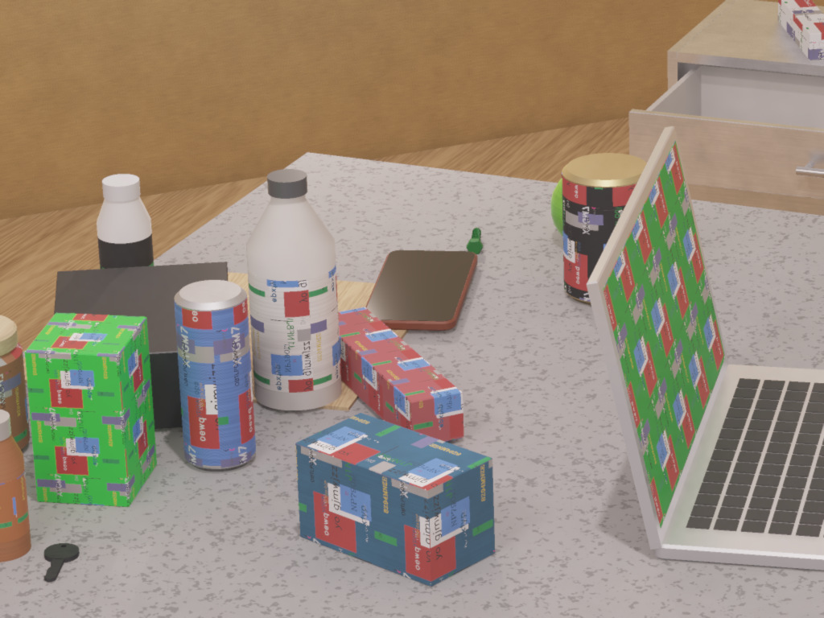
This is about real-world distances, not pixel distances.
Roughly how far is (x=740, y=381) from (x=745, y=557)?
0.291 metres

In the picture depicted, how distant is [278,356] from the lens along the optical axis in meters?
2.521

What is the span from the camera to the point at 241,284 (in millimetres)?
2784

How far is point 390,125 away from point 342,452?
3601 millimetres

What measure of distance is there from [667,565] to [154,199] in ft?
11.548

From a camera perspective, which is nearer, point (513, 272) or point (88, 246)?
point (513, 272)

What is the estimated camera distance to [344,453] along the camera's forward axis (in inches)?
90.13

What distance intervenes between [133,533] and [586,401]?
0.390 m

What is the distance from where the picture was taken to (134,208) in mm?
2690

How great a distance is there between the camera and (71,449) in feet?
7.822

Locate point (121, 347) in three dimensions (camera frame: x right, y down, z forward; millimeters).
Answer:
(-206, 27, 2362)

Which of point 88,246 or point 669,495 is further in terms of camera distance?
point 88,246

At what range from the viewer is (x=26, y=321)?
17.131 feet

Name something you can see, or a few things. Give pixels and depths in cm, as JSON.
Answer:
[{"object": "box", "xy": [397, 378], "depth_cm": 249.0}, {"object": "key", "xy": [59, 558], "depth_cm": 231.1}]

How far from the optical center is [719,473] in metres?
2.381

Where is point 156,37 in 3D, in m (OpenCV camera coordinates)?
(-0.434, -0.462, 5.646)

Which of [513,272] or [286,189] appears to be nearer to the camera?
[286,189]

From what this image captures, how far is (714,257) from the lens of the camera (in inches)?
110.71
